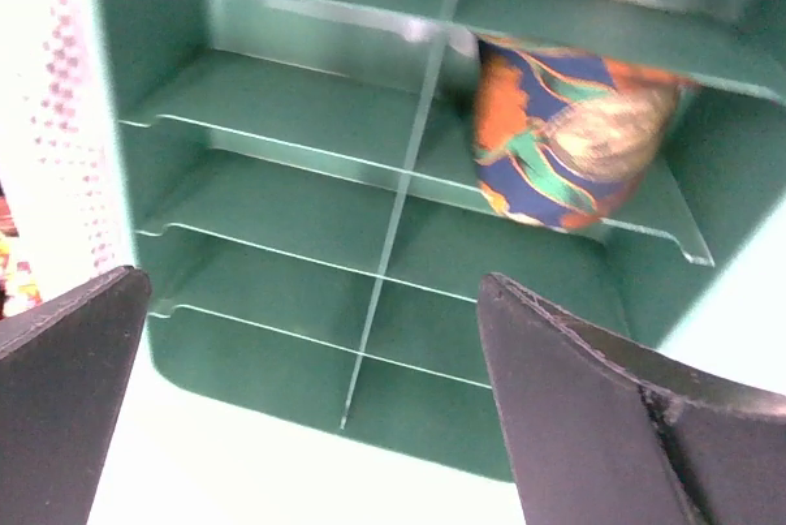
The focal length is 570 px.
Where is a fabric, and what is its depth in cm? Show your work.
Pixel: (574, 108)
Edge pixels: (475, 122), (653, 155)
Size in the image = √((653 − 475)² + (155 − 122)²) = 181 px
True size ≈ 6.0 cm
Distance from the camera = focal length × true size ÷ size in the image = 570 × 6.0 ÷ 181 = 18.9 cm
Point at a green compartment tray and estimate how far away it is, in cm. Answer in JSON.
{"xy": [280, 232], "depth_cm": 27.3}
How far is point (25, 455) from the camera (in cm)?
9.2
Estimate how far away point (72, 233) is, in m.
0.25
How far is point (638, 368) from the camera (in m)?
0.08
